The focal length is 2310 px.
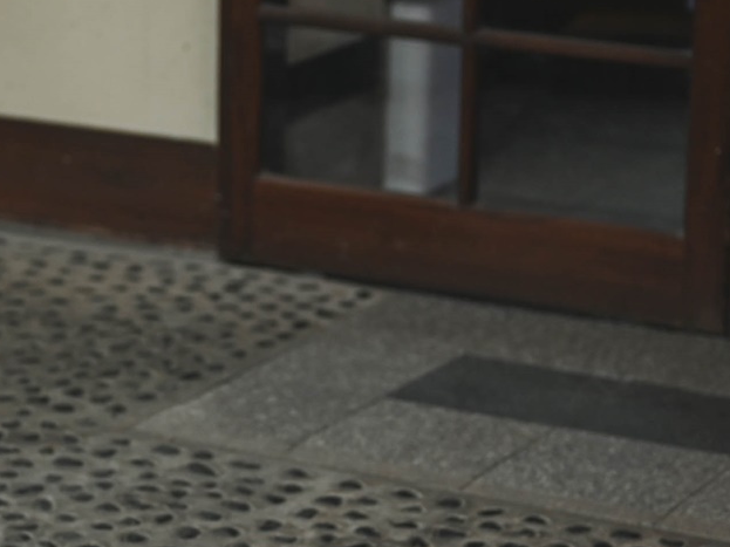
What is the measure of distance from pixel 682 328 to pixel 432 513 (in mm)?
1061

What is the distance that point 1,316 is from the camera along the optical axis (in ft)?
14.9

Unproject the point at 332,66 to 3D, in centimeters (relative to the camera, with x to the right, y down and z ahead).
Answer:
(-7, -43, 476)

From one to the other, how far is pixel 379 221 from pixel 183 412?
0.84 metres

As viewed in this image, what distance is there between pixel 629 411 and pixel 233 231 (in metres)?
1.12

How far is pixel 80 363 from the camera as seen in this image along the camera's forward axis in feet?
14.2

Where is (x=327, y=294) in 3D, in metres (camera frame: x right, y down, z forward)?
(-0.08, 0.04, 4.75)

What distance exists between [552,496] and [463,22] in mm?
1190

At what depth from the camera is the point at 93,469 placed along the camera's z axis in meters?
3.80

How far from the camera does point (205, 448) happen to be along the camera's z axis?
3914mm

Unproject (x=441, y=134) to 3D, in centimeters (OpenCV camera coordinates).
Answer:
(15, -28, 471)

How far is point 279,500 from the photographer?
12.1 ft

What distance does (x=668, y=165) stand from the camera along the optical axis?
458cm

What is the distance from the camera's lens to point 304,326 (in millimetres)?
4560

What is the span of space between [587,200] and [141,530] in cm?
143

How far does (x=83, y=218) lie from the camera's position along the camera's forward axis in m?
5.08

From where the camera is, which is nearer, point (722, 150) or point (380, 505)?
point (380, 505)

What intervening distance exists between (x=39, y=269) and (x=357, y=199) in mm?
691

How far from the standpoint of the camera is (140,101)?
496cm

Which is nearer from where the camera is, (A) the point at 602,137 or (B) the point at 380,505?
(B) the point at 380,505

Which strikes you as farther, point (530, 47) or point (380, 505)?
point (530, 47)
